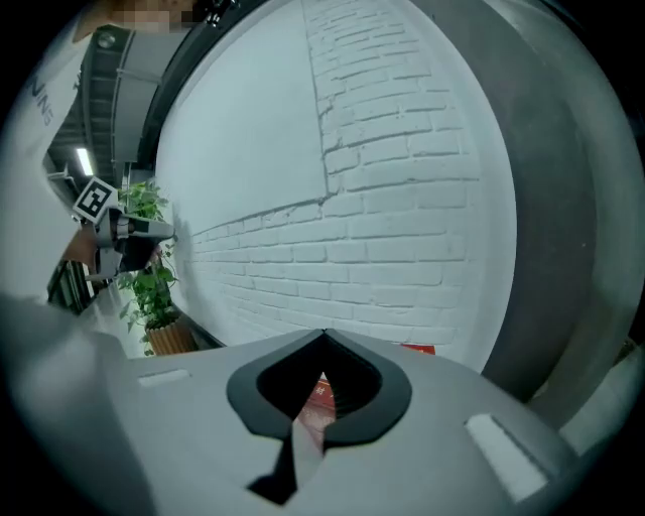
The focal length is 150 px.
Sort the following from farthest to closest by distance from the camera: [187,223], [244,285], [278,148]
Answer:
1. [187,223]
2. [244,285]
3. [278,148]

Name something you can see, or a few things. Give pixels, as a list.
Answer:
- box (418, 349)

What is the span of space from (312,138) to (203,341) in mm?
1950

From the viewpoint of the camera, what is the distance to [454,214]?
274 millimetres

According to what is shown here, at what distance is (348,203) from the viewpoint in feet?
1.250

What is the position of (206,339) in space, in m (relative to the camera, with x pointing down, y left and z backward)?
(0.815, 1.161, -1.174)

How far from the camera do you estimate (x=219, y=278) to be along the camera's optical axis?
30.60 inches

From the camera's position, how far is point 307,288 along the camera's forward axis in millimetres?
496

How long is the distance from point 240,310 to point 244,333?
160 mm

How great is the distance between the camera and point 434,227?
0.984 feet

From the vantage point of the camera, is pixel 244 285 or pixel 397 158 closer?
pixel 397 158

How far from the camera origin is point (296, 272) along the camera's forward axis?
0.502m

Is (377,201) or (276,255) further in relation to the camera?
(276,255)

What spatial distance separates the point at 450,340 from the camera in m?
0.318

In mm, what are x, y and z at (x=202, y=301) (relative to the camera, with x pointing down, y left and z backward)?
(369, 994, -1025)

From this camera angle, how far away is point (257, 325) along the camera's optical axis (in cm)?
68.8

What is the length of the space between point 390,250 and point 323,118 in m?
0.420

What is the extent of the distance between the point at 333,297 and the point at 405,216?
0.306 metres
